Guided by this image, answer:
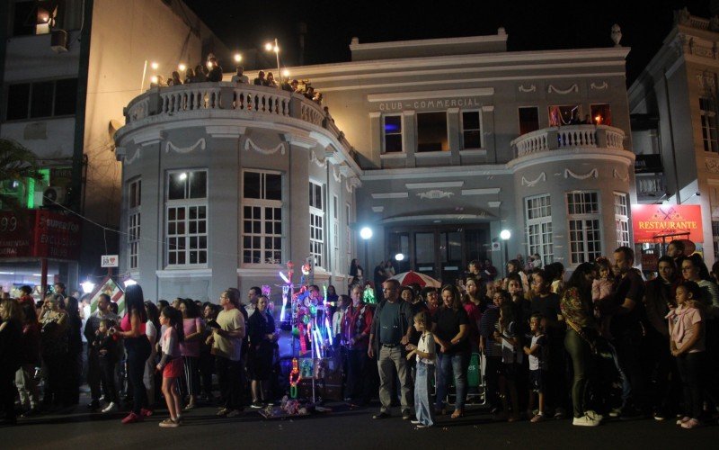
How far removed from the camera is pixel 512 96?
68.9 feet

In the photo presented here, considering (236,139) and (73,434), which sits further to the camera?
(236,139)

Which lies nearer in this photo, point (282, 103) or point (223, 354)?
point (223, 354)

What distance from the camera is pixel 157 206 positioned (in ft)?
47.0

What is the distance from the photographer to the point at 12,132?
729 inches

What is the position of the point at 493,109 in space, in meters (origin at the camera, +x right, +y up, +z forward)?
(4.75, 4.08, 21.02)

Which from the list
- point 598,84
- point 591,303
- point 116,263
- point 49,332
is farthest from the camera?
point 598,84

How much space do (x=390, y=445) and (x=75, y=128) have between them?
1510cm

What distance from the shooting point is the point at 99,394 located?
991 centimetres

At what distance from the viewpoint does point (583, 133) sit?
62.6 feet

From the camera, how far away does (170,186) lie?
47.8 feet

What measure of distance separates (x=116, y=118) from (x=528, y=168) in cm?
1341

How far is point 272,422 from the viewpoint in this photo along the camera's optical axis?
826cm

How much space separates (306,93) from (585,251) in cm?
999

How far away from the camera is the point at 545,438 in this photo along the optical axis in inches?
267

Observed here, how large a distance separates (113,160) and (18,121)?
10.9ft

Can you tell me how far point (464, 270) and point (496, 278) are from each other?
57.3 inches

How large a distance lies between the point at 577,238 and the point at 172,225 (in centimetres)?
1235

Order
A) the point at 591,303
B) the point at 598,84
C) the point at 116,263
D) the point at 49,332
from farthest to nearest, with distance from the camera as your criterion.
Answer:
the point at 598,84 > the point at 116,263 > the point at 49,332 > the point at 591,303

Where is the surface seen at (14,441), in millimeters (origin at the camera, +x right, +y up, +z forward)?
(-4303, -2699, 7430)

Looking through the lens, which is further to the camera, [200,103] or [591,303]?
[200,103]

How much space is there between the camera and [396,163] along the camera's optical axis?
829 inches

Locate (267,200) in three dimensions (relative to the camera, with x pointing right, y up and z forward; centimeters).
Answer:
(-228, 61, 1470)
